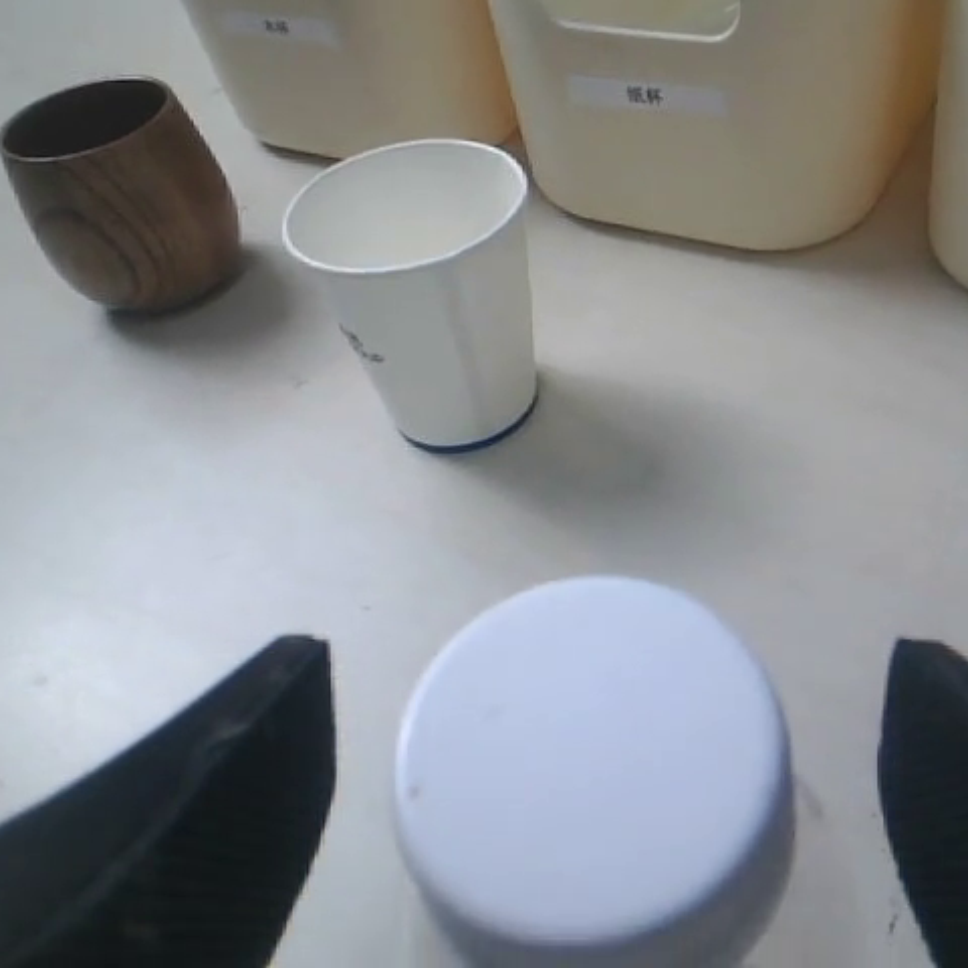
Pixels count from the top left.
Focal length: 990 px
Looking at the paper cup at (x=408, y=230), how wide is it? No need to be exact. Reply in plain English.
Side to side, the width of the paper cup at (x=408, y=230) is about 6cm.
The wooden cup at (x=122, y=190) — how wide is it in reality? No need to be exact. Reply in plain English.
The wooden cup at (x=122, y=190) is roughly 7cm across.
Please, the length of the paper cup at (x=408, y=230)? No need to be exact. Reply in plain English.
Taking its longest dimension, the paper cup at (x=408, y=230) measures about 10cm.
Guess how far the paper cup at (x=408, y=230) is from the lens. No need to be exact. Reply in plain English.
The range from the camera to the paper cup at (x=408, y=230) is 34cm.
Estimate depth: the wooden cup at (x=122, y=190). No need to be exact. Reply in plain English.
The wooden cup at (x=122, y=190) is at a depth of 37cm.
